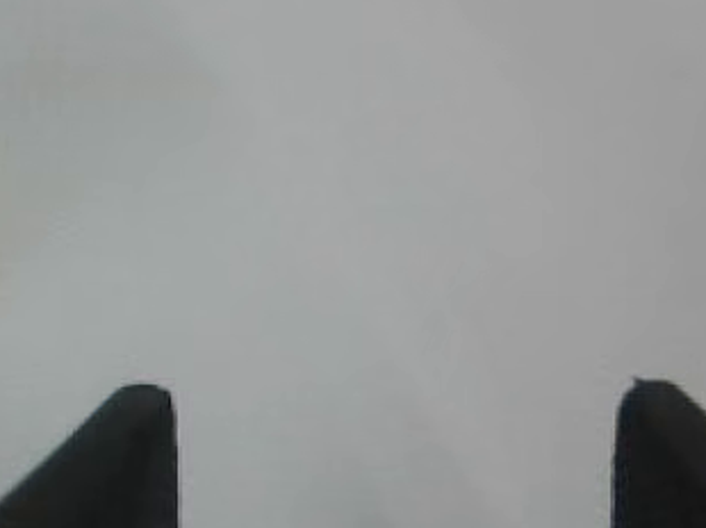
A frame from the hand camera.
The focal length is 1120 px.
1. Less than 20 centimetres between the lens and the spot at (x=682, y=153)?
No.
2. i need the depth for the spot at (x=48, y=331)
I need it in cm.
22.3 centimetres.
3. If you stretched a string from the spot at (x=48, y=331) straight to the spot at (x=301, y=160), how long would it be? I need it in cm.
6.9 centimetres.
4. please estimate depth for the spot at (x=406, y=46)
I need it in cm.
28.5 centimetres.
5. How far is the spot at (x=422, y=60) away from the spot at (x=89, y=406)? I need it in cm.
12.4 centimetres.
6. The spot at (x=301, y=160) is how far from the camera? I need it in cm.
25.6 centimetres.
